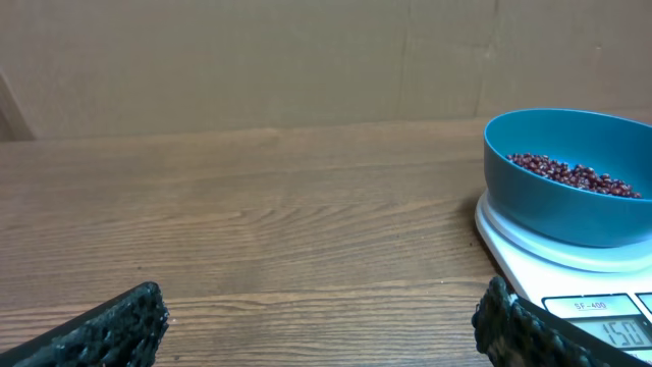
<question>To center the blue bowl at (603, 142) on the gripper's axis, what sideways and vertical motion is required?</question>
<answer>The gripper should go 284 millimetres right and 37 millimetres down.</answer>
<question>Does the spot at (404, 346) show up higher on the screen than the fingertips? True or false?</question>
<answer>False.</answer>
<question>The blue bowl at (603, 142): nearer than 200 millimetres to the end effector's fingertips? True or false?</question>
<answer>False</answer>
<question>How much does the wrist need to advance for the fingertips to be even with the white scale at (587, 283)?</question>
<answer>It's 131 millimetres.</answer>
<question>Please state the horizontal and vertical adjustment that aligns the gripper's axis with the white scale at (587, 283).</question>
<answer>You'd move 209 millimetres right and 115 millimetres down.</answer>
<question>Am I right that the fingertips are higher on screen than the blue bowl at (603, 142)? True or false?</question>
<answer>False.</answer>
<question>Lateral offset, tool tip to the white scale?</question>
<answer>For the white scale: 209 millimetres right.</answer>
